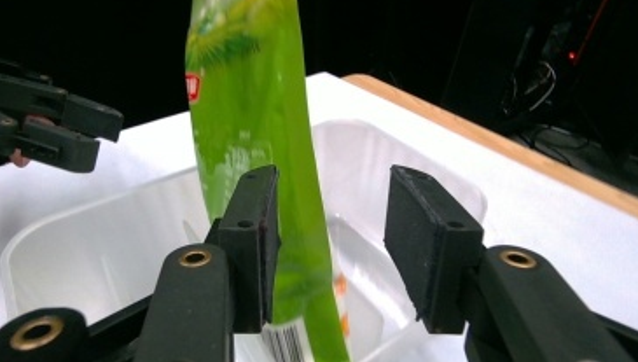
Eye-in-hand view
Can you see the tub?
Yes.
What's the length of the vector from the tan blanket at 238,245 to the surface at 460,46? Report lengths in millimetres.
Not in view.
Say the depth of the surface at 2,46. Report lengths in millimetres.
681
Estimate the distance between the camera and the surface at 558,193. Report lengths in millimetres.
373
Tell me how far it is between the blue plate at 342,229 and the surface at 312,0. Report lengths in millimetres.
Can't see any blue plate.
